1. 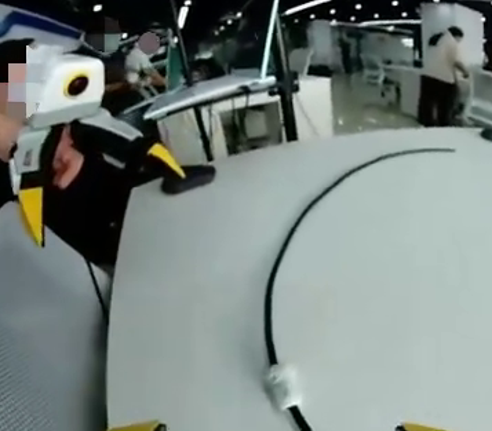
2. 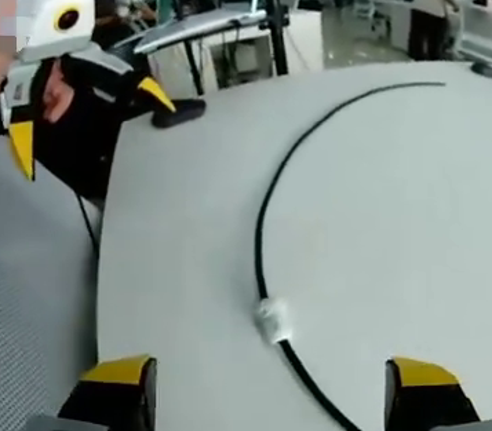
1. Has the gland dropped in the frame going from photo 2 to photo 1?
Yes
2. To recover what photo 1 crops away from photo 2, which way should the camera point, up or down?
Down
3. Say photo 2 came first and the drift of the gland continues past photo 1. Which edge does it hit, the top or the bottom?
The bottom
